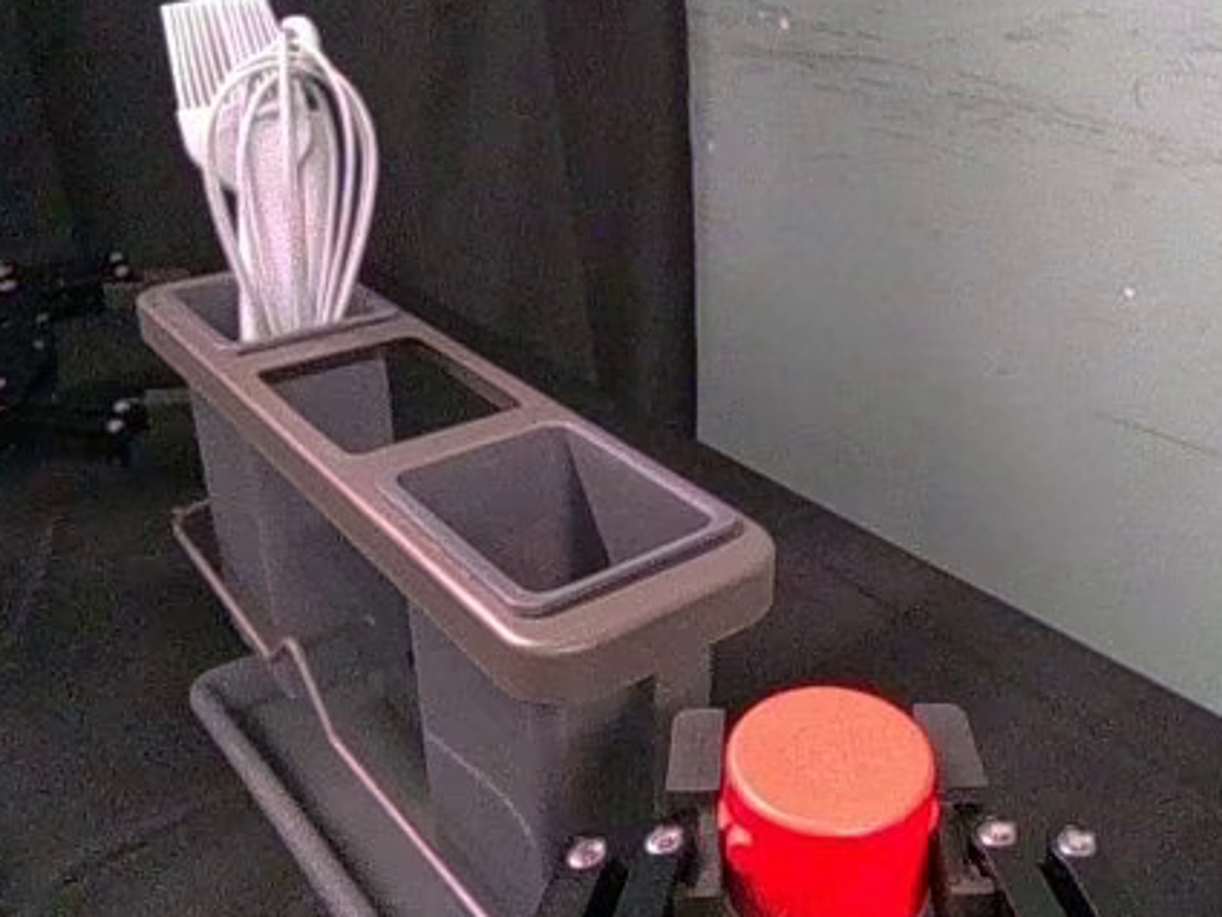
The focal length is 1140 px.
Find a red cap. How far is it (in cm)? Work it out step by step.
Pixel: (831, 814)
Edge pixels: (719, 823), (938, 823)
Span in pixels = 938 − 719 = 219 px
True span ≈ 2.7 cm
Depth = focal length × true span / span in pixels = 1140 × 2.7 / 219 = 14.1 cm
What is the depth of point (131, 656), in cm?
43.6
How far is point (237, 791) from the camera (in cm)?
37.3
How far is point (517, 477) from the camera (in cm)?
26.3
